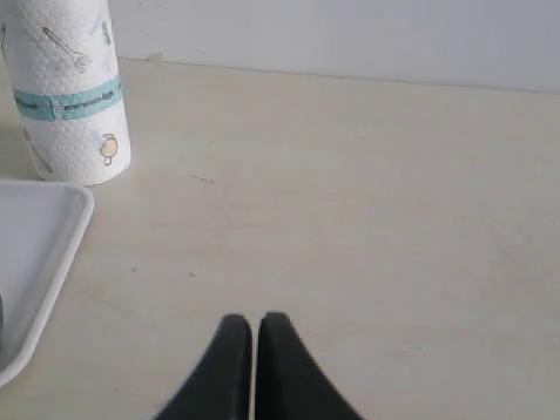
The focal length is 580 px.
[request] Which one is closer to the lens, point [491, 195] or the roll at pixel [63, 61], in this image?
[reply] The roll at pixel [63, 61]
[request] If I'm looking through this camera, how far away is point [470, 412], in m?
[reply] Roughly 0.311 meters
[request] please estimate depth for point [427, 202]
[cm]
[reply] Roughly 46.4 centimeters
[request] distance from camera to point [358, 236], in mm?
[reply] Roughly 426 millimeters
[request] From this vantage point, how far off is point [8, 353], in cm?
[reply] Roughly 32.5 centimeters
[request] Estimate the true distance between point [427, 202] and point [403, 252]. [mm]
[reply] Roughly 69 millimeters
